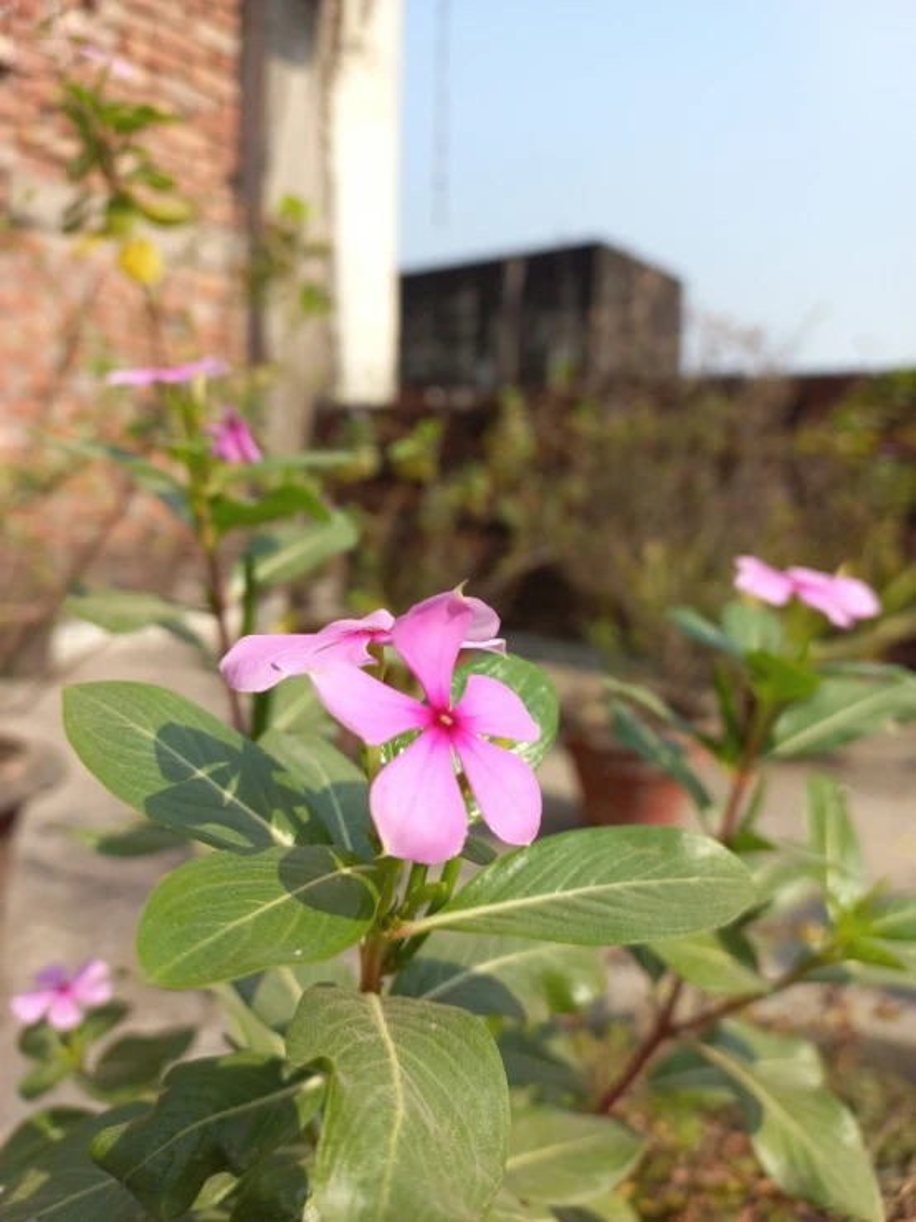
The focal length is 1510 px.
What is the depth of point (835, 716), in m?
0.435
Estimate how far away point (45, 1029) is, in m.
0.445
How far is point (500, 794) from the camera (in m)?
0.252
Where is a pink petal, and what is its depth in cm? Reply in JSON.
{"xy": [420, 802], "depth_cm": 24.5}
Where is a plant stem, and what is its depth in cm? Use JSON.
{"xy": [744, 773], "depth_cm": 43.0}
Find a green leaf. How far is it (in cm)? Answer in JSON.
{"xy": [604, 890], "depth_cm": 27.8}
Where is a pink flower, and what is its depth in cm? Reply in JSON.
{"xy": [336, 647], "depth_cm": 26.1}
